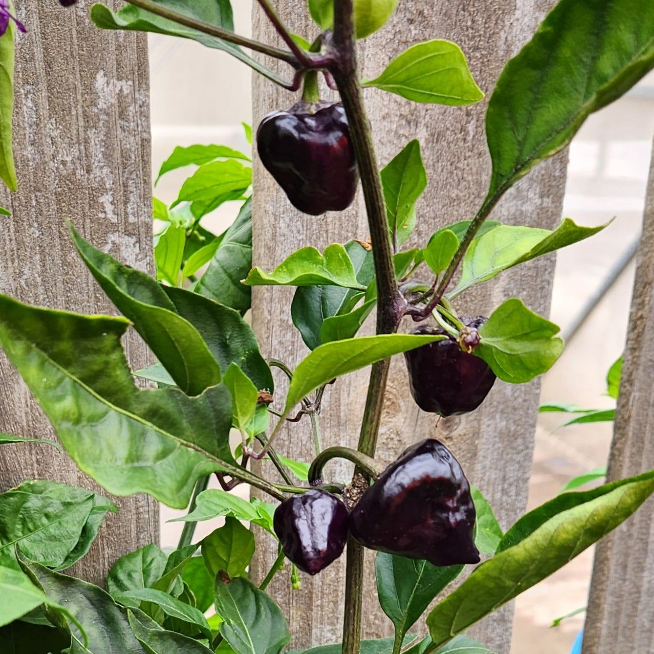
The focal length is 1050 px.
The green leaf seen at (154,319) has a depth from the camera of 37.5 cm.
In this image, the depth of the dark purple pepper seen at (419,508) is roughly 41.2 cm.
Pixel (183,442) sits 40.0 cm from the camera.
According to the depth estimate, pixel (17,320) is 35.0 cm from the camera.
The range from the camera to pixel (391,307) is 43.7 cm.
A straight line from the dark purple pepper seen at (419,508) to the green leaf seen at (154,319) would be 12.8 cm long.
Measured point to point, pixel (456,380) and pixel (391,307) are 5.1 cm apart.
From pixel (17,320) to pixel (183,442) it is 8.4 cm.
